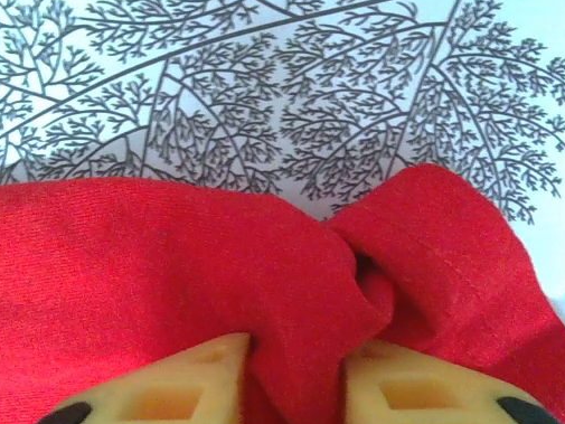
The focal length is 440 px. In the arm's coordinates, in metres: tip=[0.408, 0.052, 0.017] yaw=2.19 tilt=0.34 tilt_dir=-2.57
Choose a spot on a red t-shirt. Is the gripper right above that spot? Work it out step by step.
Red t-shirt: at (94, 275)
Spot straight below the gripper: (291, 351)
Gap right in the picture ≈ -0.040 m
Gap up in the picture ≈ 0.018 m
Picture right, in the arm's axes = (cos(yaw), sin(yaw)) = (cos(2.19), sin(2.19)) = (-0.580, 0.814)
Picture up, in the arm's axes = (-sin(yaw), cos(yaw)) = (-0.814, -0.580)
Move = gap right * picture right + gap up * picture up = -0.040 * (-0.580, 0.814) + 0.018 * (-0.814, -0.580) = (0.009, -0.043) m
New position = tip + move = (0.408, 0.052) + (0.009, -0.043) = (0.417, 0.009) m
Distance to move = sqrt(0.009^2 + (-0.043)^2) = 0.044 m
Lined up (within 0.02 m)? 0.044 >= 0.02, so no
